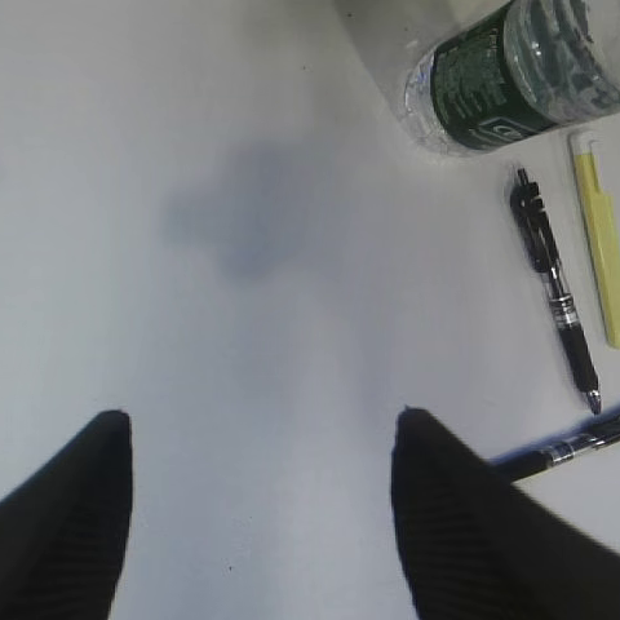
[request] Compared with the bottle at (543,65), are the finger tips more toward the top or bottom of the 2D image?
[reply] bottom
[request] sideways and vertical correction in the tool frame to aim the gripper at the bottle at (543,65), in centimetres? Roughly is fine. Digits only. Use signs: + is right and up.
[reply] 11, 6
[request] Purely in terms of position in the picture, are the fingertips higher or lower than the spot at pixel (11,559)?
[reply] higher
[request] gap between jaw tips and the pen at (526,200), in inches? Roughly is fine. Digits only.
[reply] 11
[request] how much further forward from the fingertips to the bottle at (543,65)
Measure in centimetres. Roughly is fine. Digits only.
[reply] 15
